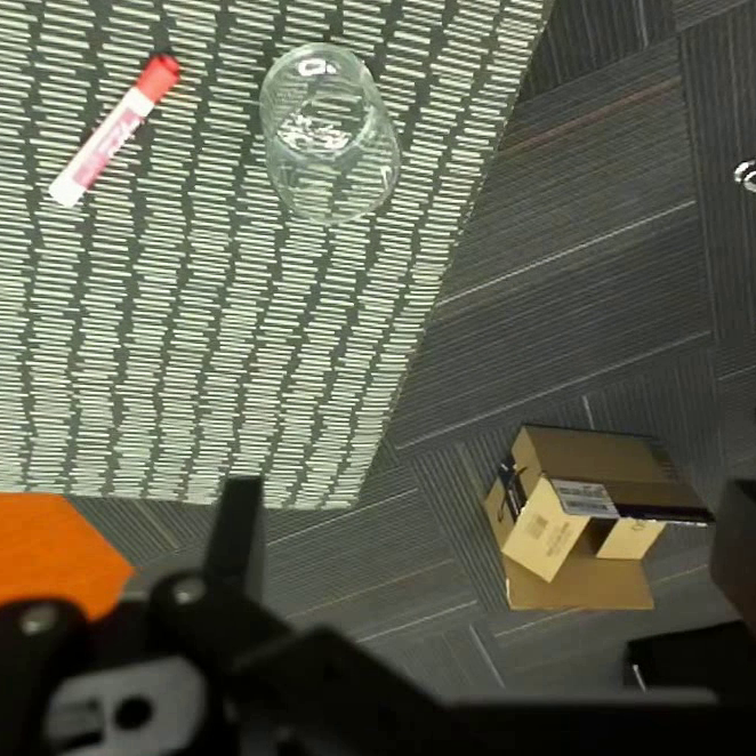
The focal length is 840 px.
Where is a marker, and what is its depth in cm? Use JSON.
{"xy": [112, 136], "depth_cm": 53.6}
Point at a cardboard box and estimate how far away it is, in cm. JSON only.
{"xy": [552, 530], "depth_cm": 153.8}
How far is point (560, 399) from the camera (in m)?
1.59
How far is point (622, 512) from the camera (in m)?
1.50
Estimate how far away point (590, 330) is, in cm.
148.9
